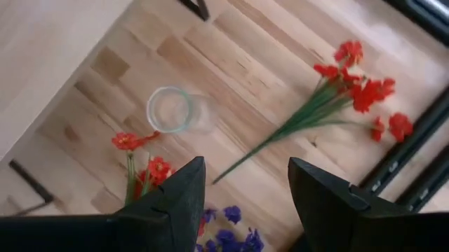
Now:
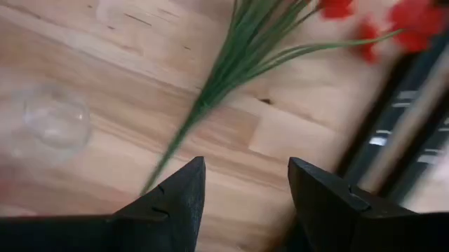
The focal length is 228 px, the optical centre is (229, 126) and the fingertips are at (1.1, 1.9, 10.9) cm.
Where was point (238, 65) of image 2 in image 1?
[305, 119]
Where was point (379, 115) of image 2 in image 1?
[377, 175]
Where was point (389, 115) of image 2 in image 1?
[383, 175]
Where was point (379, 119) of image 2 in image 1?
[377, 176]
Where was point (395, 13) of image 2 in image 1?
[391, 119]
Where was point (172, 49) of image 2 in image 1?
[273, 101]
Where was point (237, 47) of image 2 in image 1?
[307, 110]
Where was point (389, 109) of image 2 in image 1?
[383, 172]
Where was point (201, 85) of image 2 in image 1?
[282, 123]
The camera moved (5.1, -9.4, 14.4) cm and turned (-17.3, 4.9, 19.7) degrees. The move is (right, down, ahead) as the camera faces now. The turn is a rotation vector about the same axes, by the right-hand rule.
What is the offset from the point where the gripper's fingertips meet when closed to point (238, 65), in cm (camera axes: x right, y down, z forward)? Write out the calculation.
In image 1: (305, 119)
Lens distortion: small
With the camera's turn undone = (305, 119) rotated by (17.3, -4.9, -19.7) degrees = (270, 26)
Shift in y = 26 - 65 = -39 px
Pixels from centre = 26 - 126 = -100 px
Depth = (focal length * move down - pixels from centre * move ahead) / shift = (228 * (-9.4) - (-100) * 14.4) / (-39) = (-2143.2 - (-1440)) / (-39) = -703.2 / (-39) = 18.0 cm
Right of the camera = (x - centre x) * depth / focal length = (238 - 229) * 18.0 / 228 = 0.7 cm
Down from the camera = (y - centre y) * depth / focal length = (65 - 126) * 18.0 / 228 = -4.8 cm
Offset = (right, down, depth) - fingertips = (0.7, -4.8, 18.0) - (1.1, 1.9, 10.9) = (-0.4, -6.7, 7.1) cm
Would closing now pinch that exact spot? no
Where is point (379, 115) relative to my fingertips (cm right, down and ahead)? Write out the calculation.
In image 1: (377, 175)
Lens distortion: small
With the camera's turn undone = (377, 175) rotated by (17.3, -4.9, -19.7) degrees = (349, 58)
Shift in y = 58 - 115 = -57 px
Pixels from centre = 58 - 126 = -68 px
Depth = (focal length * move down - pixels from centre * move ahead) / shift = (228 * (-9.4) - (-68) * 14.4) / (-57) = (-2143.2 - (-979.2)) / (-57) = -1164 / (-57) = 20.4 cm
Right of the camera ≈ 13.6 cm
Down from the camera ≈ -1.0 cm
Offset = (right, down, depth) - fingertips = (13.6, -1.0, 20.4) - (1.1, 1.9, 10.9) = (12.5, -2.9, 9.5) cm
Would closing now pinch that exact spot? no
